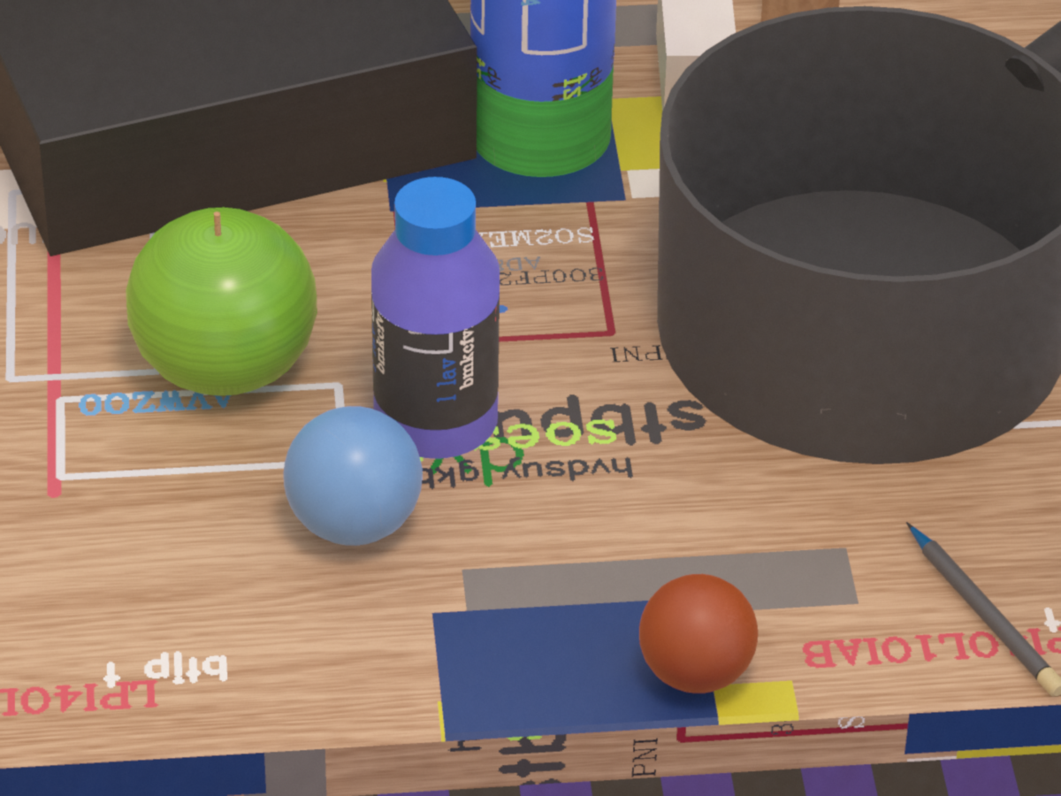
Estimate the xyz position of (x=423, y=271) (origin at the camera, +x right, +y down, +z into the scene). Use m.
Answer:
(-0.040, -0.047, 1.387)

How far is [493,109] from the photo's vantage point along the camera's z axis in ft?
5.100

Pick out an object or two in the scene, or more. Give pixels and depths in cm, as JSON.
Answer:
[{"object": "bottle", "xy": [437, 321], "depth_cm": 139.4}, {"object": "ball", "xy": [698, 633], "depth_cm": 132.3}]

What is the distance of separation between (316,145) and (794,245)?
0.658 ft

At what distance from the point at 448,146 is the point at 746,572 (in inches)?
10.47

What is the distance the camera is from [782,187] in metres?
1.551

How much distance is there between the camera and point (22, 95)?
1507 mm

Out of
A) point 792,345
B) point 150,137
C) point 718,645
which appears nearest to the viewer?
point 718,645

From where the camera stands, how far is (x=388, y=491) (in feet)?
4.510

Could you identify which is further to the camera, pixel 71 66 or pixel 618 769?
pixel 71 66

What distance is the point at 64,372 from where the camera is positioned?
58.04 inches

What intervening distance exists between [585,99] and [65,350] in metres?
0.241

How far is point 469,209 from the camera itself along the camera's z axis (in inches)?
54.47

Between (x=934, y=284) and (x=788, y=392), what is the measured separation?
0.080 metres

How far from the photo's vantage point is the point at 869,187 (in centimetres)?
155.7

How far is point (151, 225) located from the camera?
153.4 centimetres

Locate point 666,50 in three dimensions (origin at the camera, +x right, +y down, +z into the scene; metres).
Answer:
(0.057, -0.146, 1.577)

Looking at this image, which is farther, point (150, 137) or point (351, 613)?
point (150, 137)
